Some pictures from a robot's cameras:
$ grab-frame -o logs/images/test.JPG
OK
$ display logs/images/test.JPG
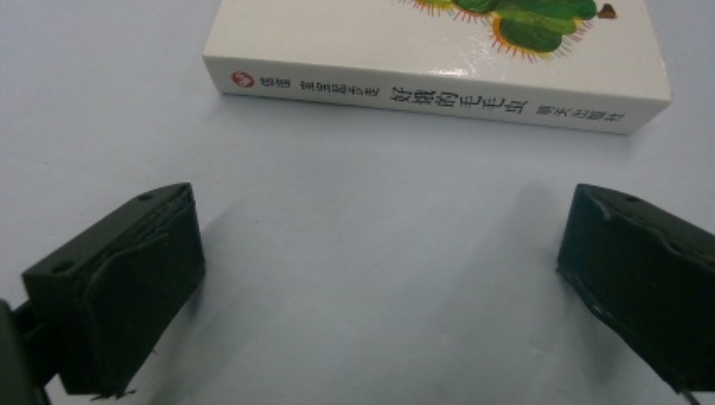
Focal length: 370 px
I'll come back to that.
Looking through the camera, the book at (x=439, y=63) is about 10 centimeters away.
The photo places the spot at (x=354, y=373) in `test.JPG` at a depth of 9 centimeters.
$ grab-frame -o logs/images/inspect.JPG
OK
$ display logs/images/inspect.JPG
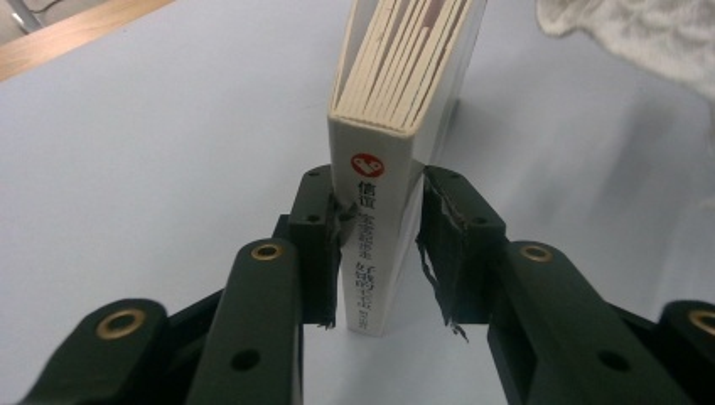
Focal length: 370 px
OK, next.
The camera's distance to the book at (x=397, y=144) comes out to 7 centimeters.
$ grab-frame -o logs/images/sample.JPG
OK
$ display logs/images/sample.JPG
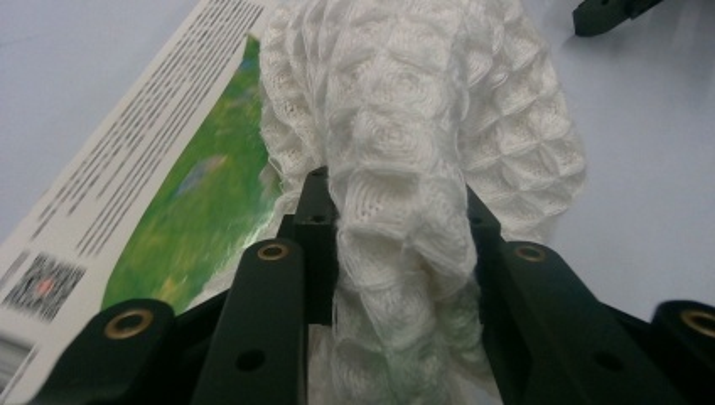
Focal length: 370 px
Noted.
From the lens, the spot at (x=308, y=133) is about 11 centimeters away.
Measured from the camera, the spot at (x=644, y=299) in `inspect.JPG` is 18 centimeters away.
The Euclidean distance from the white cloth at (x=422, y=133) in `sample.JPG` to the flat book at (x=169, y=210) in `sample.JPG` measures 8 centimeters.
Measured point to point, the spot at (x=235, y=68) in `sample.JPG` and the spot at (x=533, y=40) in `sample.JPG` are 10 centimeters apart.
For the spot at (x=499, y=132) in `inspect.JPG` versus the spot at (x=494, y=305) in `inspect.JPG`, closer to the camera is the spot at (x=494, y=305) in `inspect.JPG`.
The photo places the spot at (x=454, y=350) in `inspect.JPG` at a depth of 16 centimeters.
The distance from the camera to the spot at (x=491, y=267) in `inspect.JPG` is 8 centimeters.
